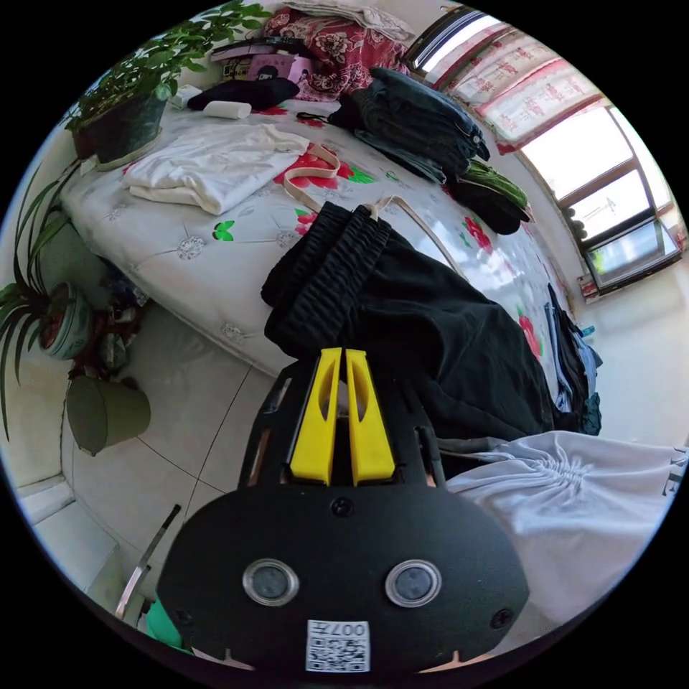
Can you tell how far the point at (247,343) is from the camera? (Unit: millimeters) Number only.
200
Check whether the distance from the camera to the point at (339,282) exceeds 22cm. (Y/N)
N
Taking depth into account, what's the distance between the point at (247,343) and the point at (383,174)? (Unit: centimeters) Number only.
45.2
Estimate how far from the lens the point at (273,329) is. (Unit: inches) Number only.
6.0
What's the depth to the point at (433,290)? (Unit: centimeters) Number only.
22.9
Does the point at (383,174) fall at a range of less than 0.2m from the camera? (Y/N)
N
